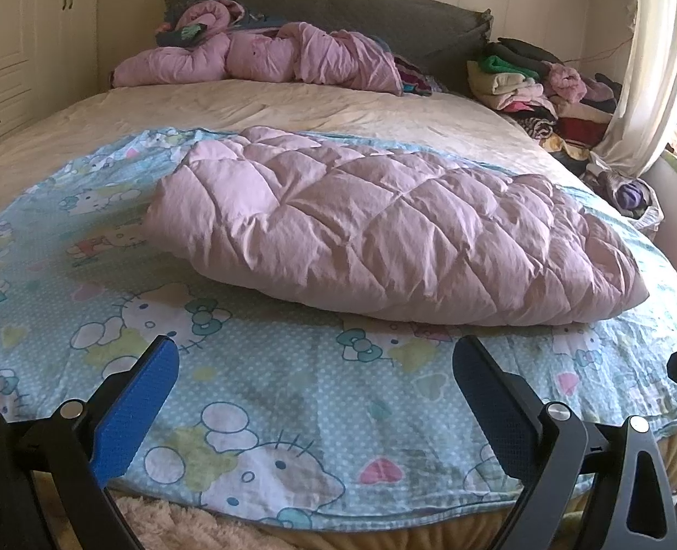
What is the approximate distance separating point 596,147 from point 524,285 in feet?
6.428

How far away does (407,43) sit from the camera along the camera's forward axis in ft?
5.585

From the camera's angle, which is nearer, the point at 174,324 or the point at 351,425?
the point at 351,425

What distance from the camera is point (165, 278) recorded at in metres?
0.301

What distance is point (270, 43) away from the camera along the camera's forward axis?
1.222m

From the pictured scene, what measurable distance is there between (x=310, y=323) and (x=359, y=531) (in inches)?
7.01

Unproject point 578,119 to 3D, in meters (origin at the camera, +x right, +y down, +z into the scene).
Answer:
(1.401, -0.838, 1.422)

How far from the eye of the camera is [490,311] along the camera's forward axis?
278 mm

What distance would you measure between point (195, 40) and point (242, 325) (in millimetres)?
1590

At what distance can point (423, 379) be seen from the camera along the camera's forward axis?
0.267 meters

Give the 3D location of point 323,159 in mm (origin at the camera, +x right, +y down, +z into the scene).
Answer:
(-15, -121, 339)

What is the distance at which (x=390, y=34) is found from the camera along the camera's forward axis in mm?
1678

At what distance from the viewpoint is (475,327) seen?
31.6cm

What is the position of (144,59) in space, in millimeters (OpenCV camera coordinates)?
(-862, -957, 1104)

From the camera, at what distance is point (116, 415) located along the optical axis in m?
0.064

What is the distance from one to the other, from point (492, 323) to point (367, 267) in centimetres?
14.0

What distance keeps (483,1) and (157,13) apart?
2369 millimetres

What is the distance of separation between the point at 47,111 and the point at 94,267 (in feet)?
7.674

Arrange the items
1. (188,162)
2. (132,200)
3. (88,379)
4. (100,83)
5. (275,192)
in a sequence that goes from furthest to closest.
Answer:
(100,83)
(132,200)
(275,192)
(188,162)
(88,379)

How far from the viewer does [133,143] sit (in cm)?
57.9

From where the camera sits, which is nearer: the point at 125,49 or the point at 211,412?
the point at 211,412

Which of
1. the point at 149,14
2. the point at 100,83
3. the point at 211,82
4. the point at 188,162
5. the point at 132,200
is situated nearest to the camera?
the point at 188,162
